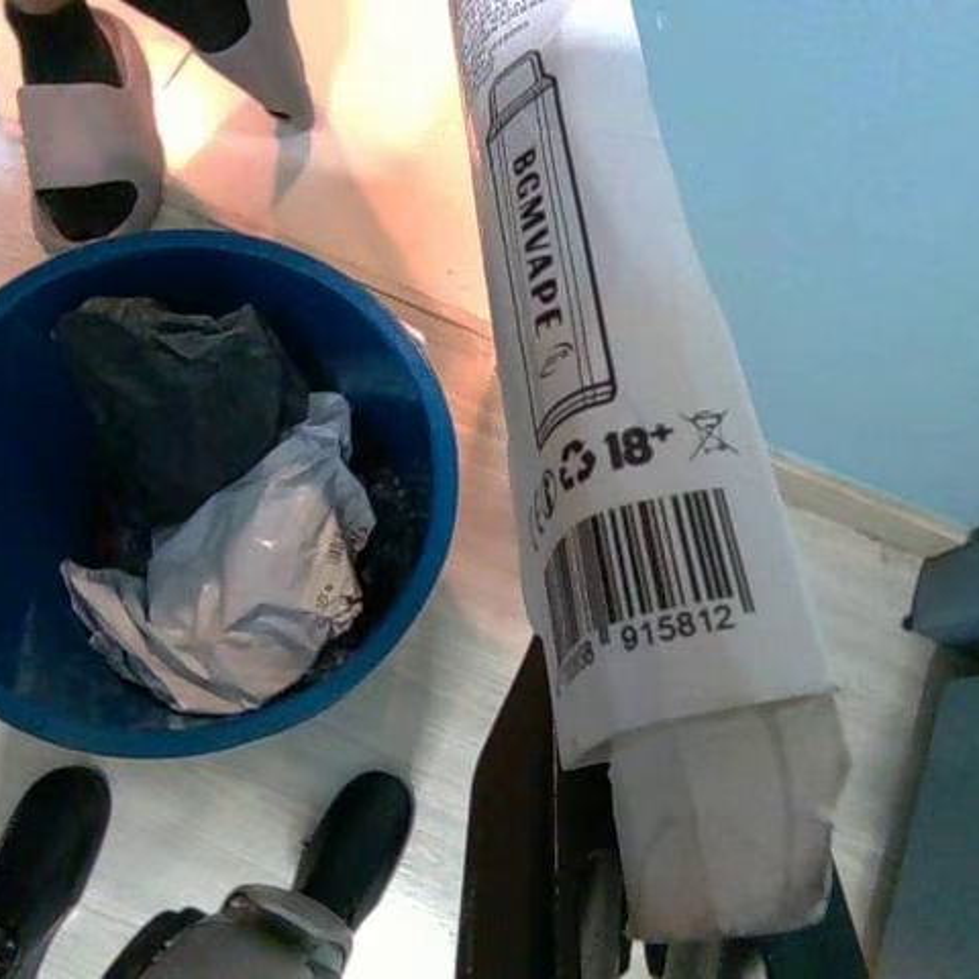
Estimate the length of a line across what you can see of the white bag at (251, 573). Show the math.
Real span ≈ 19.5 cm
Edges: (114, 666), (366, 496)
Span in pixels = √((366 − 114)² + (666 − 496)²) = 304 px
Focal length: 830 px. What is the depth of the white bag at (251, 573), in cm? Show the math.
Depth = focal length × real span / span in pixels = 830 × 19.5 / 304 = 53.2 cm
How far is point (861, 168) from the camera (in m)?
0.425
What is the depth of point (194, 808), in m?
0.626
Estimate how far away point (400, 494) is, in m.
0.567
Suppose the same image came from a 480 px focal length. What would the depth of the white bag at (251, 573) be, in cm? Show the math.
Depth = focal length × real span / span in pixels = 480 × 19.5 / 304 = 30.8 cm
